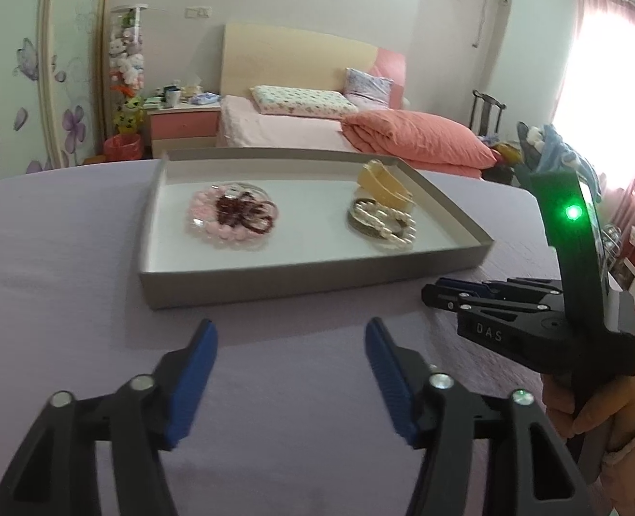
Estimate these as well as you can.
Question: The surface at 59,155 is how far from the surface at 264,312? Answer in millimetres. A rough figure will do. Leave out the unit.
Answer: 1495

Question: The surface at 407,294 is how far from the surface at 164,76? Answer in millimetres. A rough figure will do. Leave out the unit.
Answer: 2158

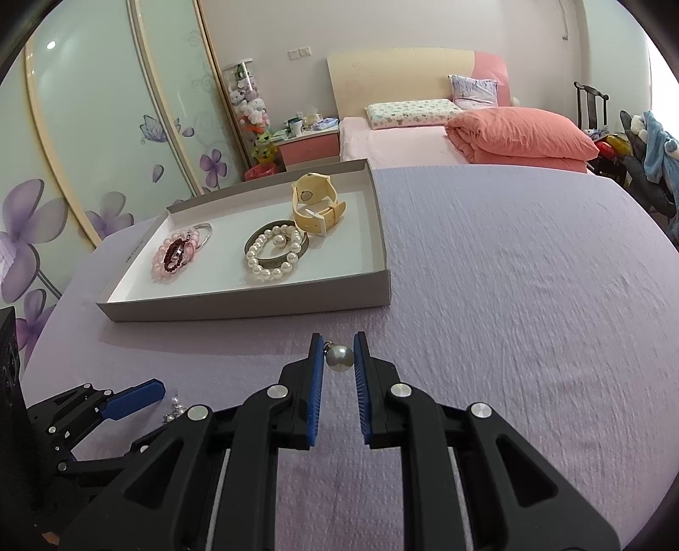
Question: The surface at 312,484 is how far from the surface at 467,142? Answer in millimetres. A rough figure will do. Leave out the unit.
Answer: 1360

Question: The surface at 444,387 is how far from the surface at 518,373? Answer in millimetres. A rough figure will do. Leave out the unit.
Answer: 50

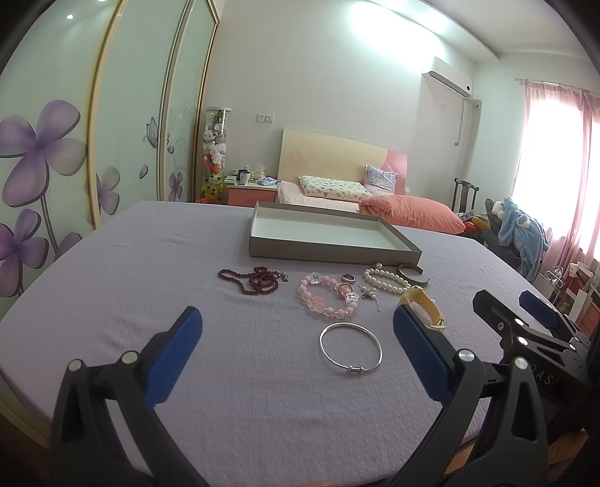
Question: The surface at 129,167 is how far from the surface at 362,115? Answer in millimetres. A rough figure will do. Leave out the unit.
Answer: 2261

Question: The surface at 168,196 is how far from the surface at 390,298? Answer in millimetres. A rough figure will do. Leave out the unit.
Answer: 1734

